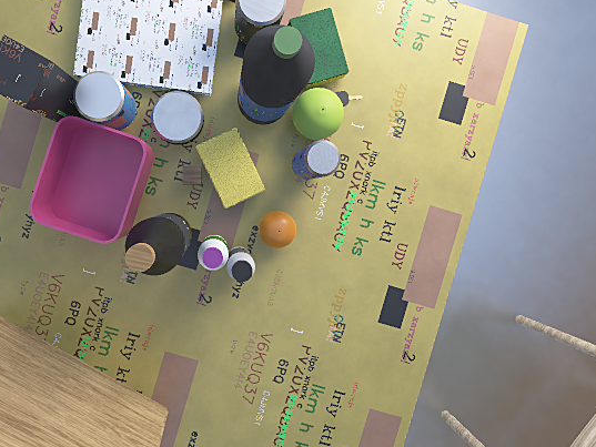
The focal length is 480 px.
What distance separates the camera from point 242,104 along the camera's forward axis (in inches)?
29.18

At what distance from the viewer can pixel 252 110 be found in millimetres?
711

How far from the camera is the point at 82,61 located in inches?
29.12

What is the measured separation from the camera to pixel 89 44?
740 millimetres

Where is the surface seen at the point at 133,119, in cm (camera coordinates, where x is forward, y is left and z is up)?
(77.1, 27.5, 17.5)

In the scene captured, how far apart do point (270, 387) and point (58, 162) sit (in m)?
0.52

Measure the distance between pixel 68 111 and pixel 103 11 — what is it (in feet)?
0.59

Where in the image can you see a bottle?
(273, 72)

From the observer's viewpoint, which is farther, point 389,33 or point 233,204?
point 389,33

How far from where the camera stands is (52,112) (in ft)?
2.14

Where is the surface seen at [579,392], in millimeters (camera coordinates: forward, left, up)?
(1668, -879, -528)

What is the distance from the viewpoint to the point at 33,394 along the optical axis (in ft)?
2.05

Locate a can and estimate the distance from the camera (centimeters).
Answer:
(104, 100), 66.4 centimeters

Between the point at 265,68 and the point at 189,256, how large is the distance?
38.1 cm

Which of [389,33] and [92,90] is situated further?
[389,33]

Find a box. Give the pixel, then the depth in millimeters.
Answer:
(30, 80), 566 millimeters

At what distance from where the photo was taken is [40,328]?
77.3 centimetres

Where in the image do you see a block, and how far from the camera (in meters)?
(192, 175), 0.769 meters

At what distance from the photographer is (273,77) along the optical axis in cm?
55.2

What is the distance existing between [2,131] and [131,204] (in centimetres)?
26.8
